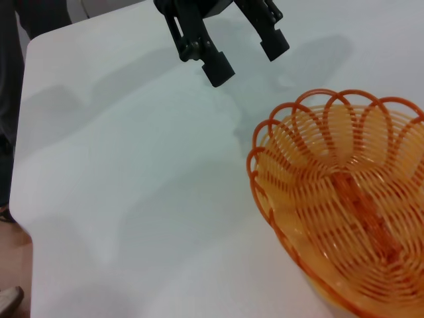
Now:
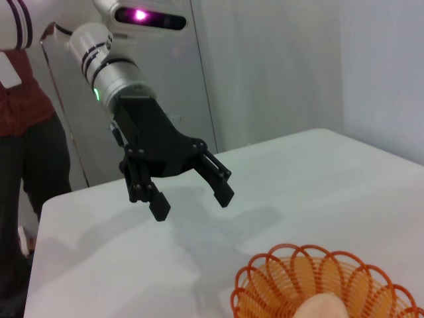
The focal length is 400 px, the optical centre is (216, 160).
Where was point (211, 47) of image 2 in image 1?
out of view
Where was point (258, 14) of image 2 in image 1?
out of view
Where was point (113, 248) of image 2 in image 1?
[110, 95]
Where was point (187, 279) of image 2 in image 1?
[195, 131]
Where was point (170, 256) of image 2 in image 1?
[176, 104]
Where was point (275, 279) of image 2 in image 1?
[303, 133]
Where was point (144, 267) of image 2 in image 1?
[146, 118]
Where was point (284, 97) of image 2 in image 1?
out of view
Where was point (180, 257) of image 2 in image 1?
[187, 105]
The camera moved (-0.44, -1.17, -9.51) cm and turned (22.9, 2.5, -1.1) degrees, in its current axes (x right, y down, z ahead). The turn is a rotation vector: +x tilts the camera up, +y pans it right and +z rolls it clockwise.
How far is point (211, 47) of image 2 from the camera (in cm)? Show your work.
Same point in image 1: out of view, so can't triangulate
Depth: about 177.7 cm
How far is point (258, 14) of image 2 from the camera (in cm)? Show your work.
Same point in image 1: out of view, so can't triangulate
Depth: about 125.9 cm
